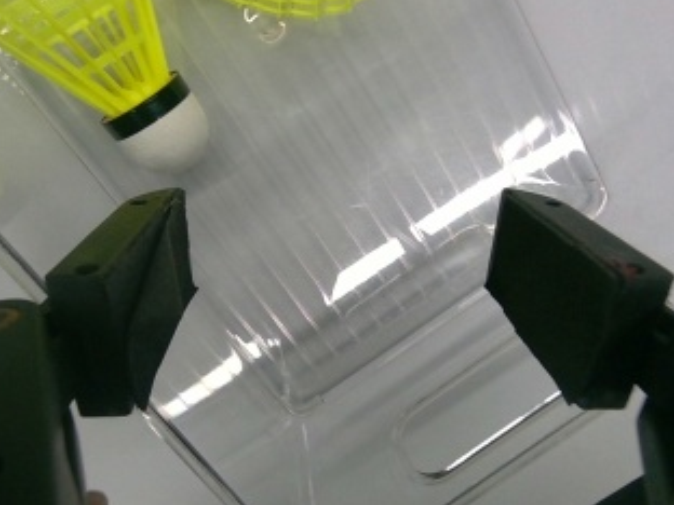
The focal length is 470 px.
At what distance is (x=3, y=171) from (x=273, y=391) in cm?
12.3

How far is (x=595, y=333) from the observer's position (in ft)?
0.27

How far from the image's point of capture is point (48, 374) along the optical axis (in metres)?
0.06

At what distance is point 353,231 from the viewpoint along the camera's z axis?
174 millimetres

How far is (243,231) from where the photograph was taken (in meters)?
0.17

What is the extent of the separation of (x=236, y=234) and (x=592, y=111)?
0.14 meters

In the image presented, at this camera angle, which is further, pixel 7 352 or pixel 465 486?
pixel 465 486

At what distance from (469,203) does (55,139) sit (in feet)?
0.48

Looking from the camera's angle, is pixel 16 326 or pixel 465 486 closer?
pixel 16 326

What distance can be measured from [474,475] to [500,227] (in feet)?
0.48

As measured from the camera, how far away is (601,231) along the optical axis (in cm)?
9.1

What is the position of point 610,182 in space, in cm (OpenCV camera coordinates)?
(10.8, -2.8, 18.8)

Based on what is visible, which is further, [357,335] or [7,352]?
[357,335]

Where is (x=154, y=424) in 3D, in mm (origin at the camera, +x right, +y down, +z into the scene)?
(-71, 67, 180)

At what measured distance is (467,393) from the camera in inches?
7.91

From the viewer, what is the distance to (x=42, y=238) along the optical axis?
0.511 ft

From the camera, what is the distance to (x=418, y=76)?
16.4cm

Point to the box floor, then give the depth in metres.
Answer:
(381,208), 0.174 metres
